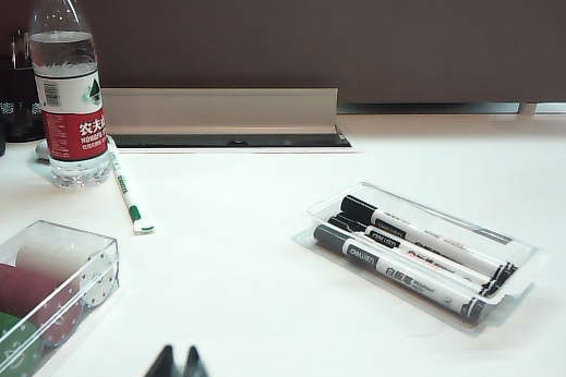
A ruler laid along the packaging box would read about 6.6 inches.
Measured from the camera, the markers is 15.6 inches away.
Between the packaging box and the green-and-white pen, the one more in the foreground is the packaging box.
